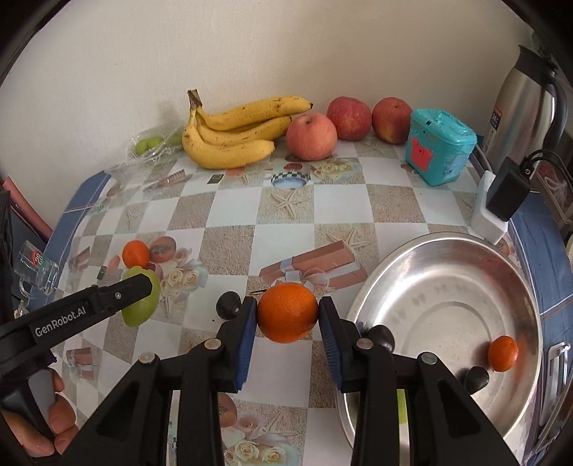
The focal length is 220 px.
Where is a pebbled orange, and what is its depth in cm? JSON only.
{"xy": [287, 312], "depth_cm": 10.5}
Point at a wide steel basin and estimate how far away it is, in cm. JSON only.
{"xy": [448, 301], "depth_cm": 16.6}
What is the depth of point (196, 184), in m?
0.30
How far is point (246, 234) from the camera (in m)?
0.24
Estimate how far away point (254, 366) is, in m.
0.17
